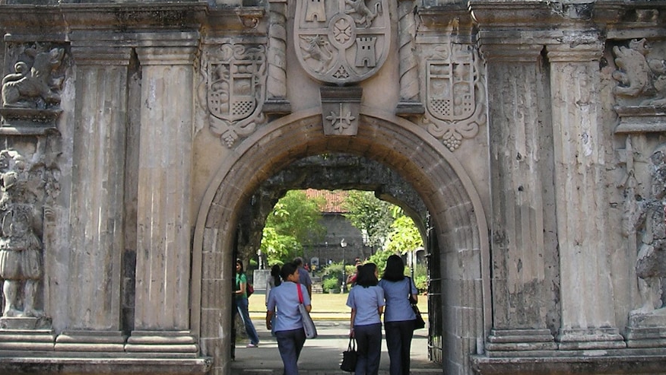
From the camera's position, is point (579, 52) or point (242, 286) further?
point (242, 286)

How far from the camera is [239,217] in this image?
8.51m

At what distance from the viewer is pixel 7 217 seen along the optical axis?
7.27m

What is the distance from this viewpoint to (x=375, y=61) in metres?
7.82

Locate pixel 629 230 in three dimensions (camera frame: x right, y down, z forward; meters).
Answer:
(3.04, 0.45, 7.51)

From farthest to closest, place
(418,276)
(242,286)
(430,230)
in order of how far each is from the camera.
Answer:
(418,276), (242,286), (430,230)

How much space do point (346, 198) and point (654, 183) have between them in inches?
1447

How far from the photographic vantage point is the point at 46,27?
772 cm

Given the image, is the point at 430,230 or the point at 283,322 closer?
the point at 283,322

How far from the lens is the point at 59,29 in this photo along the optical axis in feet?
25.4

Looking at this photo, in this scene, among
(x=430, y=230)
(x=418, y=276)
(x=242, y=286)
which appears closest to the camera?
(x=430, y=230)

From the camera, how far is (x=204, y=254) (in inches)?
298

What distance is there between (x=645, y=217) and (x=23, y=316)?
637 cm

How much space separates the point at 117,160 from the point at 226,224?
1.31 meters

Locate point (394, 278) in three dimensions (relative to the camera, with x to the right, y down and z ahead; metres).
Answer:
(0.70, 1.04, 8.27)

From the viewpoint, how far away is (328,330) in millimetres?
16366

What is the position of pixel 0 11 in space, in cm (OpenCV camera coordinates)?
(-351, -186, 759)

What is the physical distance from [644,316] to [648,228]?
2.92 ft

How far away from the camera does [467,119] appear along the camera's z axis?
25.5 ft

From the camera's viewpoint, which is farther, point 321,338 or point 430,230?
point 321,338

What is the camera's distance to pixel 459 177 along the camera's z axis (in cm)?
768

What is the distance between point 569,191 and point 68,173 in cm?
522

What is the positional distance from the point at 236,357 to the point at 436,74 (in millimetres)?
5634
